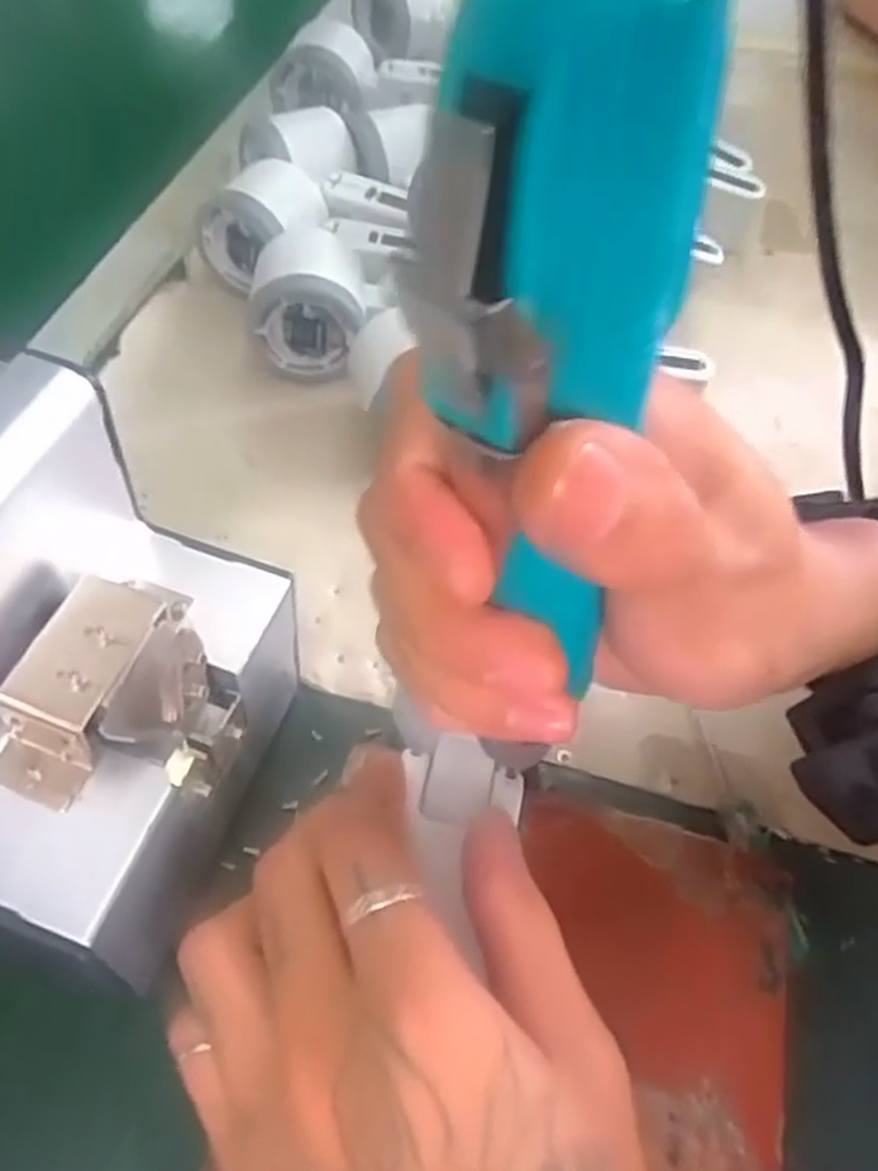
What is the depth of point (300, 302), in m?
0.414
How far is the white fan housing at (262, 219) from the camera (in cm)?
47.2
